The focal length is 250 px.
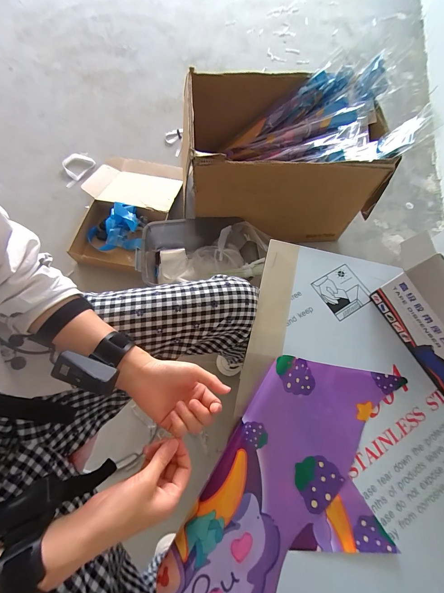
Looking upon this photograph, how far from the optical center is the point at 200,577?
313 millimetres

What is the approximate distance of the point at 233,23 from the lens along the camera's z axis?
158.9cm

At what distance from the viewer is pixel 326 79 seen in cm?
84.1

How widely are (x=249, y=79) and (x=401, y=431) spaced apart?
1092 mm

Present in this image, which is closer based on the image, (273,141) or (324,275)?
(324,275)

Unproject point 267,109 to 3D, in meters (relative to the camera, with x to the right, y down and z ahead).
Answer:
(0.171, -0.701, 0.955)

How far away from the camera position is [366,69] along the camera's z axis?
2.710ft

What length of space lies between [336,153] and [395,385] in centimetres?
67.1

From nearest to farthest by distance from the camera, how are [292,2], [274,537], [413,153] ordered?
[274,537] < [413,153] < [292,2]

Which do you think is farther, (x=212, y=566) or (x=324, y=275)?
(x=324, y=275)

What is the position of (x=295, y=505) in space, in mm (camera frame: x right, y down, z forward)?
(108, 307, 369)

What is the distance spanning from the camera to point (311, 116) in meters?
0.903

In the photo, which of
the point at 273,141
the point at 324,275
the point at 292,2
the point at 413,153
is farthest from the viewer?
the point at 292,2

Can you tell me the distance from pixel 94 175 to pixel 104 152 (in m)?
0.212

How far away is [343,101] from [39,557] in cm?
124.4

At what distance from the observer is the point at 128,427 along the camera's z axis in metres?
0.817

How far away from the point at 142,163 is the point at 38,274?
43.76 inches

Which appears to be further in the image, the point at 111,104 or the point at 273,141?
the point at 111,104

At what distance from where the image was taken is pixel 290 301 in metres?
0.492

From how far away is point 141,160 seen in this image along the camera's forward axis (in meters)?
1.242

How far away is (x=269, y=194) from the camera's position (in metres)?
0.807

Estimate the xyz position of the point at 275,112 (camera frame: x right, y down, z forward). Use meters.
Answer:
(0.194, -0.666, 0.921)

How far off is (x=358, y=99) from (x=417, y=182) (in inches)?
24.44
